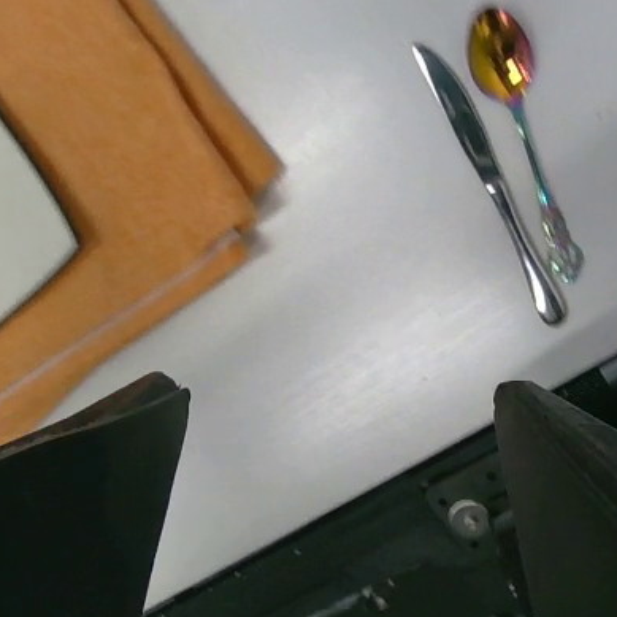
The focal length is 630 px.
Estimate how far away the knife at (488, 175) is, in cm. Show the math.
True size ≈ 18.4 cm
Edges: (427, 47), (560, 323)
Size in the image = √((560 − 427)² + (323 − 47)²) = 306 px
Depth = focal length × true size / size in the image = 630 × 18.4 / 306 = 37.9 cm
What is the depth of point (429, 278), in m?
0.399
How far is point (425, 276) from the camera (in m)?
0.398
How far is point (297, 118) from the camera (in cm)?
38.5
